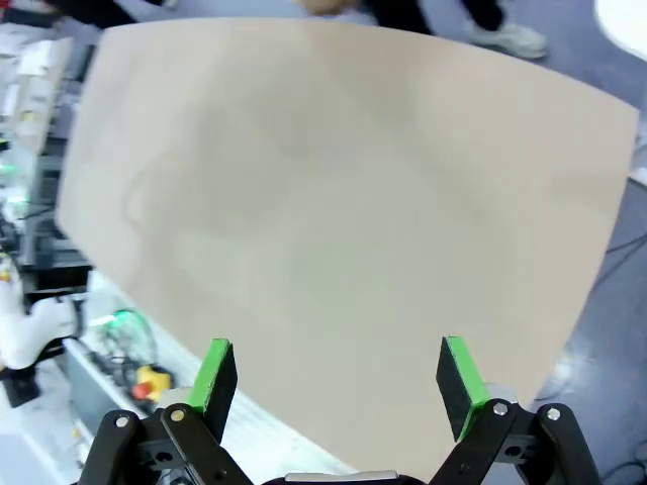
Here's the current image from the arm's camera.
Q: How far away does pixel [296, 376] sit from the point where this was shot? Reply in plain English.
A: Pixel [296, 376] sits about 514 mm away.
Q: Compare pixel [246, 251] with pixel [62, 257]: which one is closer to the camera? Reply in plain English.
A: Pretty sure it's pixel [246, 251].
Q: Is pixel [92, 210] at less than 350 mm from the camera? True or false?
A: False.
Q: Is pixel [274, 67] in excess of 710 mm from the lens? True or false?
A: False.
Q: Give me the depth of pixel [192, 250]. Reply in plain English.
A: Around 603 mm.
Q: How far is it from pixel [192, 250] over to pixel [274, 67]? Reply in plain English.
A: 332 mm or so.
